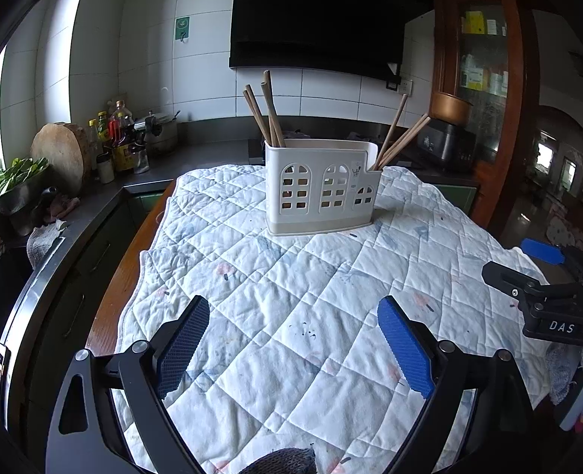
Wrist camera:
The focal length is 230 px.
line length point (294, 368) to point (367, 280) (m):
0.155
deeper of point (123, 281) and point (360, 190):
point (360, 190)
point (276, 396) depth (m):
0.173
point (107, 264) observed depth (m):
0.501
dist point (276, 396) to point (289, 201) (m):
0.262
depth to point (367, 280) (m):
0.296
